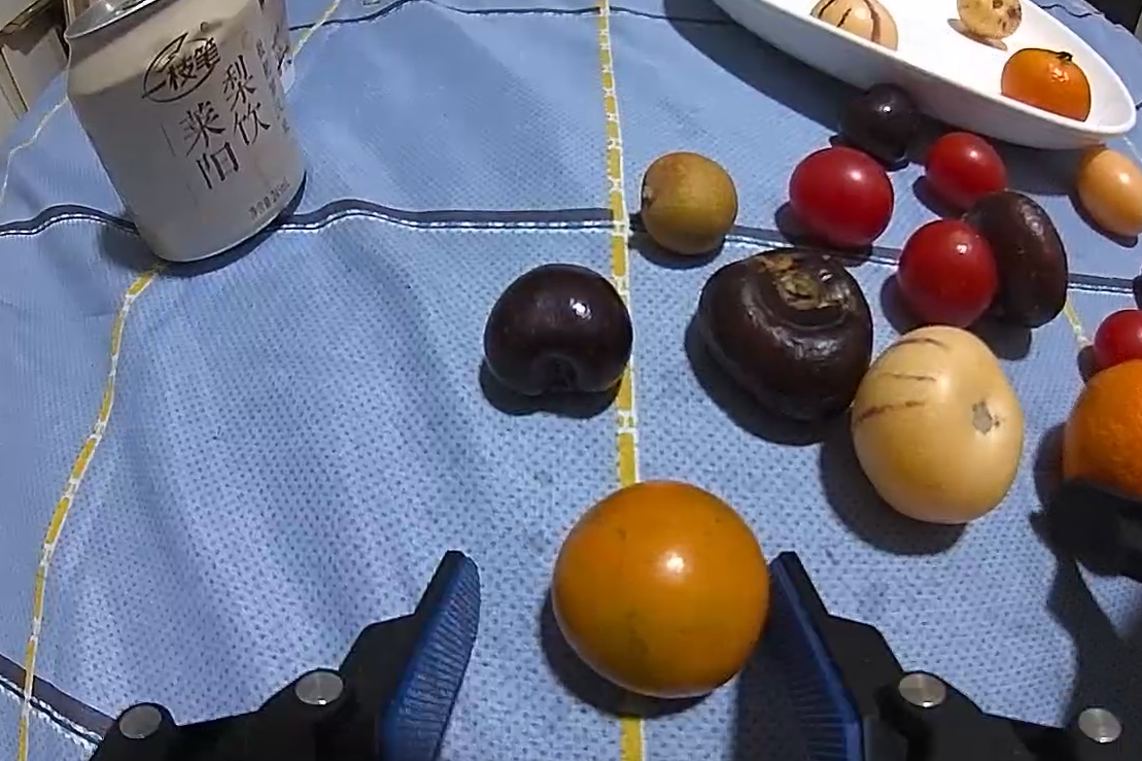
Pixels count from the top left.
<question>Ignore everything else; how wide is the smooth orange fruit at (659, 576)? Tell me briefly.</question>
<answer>Looks like 3.6 cm.</answer>
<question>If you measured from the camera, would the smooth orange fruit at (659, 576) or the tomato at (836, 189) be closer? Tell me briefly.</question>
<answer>The smooth orange fruit is the nearer one.</answer>
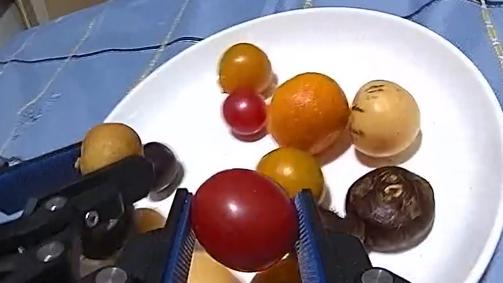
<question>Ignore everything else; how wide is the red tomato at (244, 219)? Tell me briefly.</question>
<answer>Looks like 2.7 cm.</answer>
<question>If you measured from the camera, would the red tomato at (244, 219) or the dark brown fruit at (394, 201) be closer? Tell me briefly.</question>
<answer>The red tomato is the nearer one.</answer>
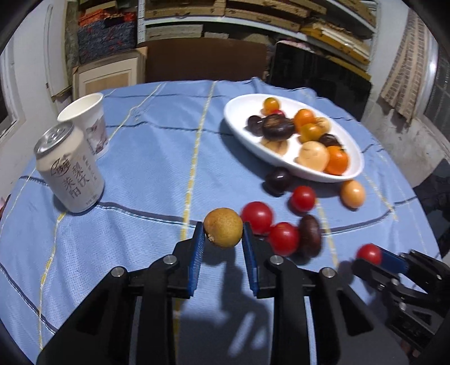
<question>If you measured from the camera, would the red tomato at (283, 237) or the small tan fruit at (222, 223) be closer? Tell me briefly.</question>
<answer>The small tan fruit is the nearer one.</answer>
